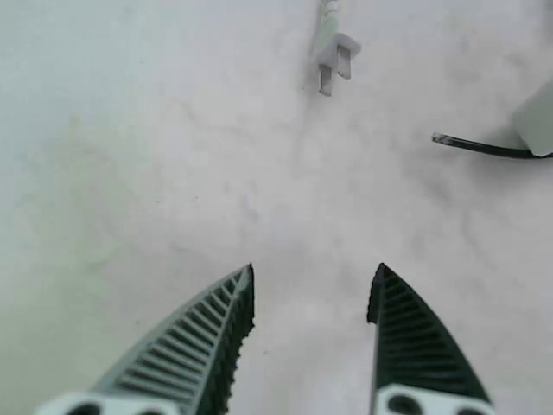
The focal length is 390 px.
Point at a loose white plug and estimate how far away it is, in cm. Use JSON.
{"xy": [333, 53], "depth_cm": 16.3}
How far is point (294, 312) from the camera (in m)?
0.159
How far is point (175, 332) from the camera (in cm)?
9.5
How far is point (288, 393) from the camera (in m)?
0.155
